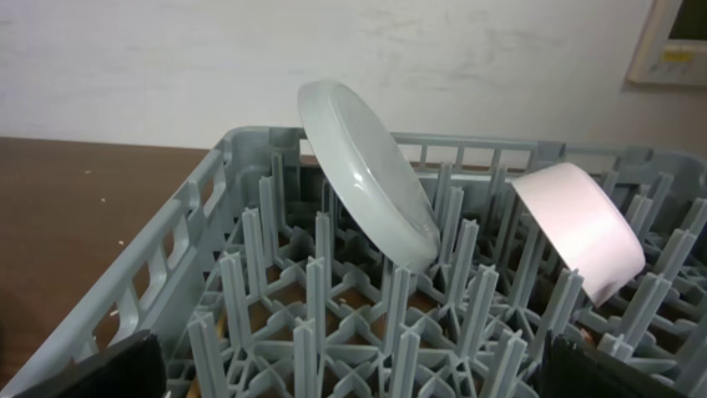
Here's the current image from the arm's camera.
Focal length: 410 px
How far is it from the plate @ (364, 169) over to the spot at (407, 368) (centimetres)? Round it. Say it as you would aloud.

Twelve centimetres.

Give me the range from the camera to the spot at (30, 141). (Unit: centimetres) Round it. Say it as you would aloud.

Sixty-three centimetres.

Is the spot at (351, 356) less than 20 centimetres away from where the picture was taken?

No.

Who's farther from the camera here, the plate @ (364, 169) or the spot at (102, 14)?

The spot at (102, 14).

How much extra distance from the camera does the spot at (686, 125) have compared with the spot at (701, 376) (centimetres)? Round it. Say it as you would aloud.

Thirty-seven centimetres.

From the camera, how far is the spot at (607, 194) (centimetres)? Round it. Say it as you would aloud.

Forty-two centimetres.

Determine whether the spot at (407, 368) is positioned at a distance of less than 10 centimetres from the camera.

No.

